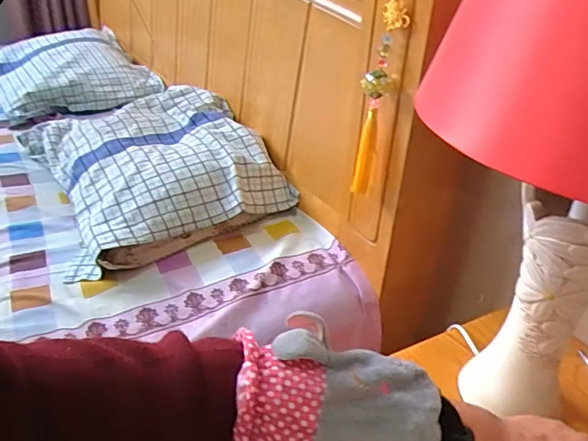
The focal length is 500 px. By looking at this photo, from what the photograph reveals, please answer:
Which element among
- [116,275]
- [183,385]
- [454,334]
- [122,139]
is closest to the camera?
[183,385]

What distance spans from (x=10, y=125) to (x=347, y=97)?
0.875 m

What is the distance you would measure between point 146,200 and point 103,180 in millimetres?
119

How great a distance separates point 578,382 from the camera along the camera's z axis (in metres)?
0.564

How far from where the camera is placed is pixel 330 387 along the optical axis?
0.344 metres

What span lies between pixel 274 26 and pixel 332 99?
249 mm

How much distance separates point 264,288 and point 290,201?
226 millimetres

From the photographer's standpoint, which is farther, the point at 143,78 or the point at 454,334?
the point at 143,78

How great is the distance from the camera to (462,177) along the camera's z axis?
690 millimetres

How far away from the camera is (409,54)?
0.605 meters

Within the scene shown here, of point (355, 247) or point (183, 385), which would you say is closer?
point (183, 385)

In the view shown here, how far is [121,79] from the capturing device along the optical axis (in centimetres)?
133.3

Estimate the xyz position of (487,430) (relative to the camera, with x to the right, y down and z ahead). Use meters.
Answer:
(0.150, 0.163, 0.389)

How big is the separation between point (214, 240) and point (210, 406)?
52.4 centimetres

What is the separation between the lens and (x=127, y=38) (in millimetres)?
1657

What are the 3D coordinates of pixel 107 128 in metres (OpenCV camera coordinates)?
(-0.373, -0.184, 0.997)

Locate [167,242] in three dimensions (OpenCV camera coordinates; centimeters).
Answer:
(-20.2, 3.5, 80.0)

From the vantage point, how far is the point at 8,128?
118.5cm

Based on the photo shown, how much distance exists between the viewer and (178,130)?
1000mm

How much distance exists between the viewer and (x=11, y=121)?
3.951 ft

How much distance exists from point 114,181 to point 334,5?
0.458 meters

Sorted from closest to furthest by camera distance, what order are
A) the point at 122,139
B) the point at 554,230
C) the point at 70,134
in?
the point at 554,230 < the point at 122,139 < the point at 70,134

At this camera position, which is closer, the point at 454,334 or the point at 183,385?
the point at 183,385
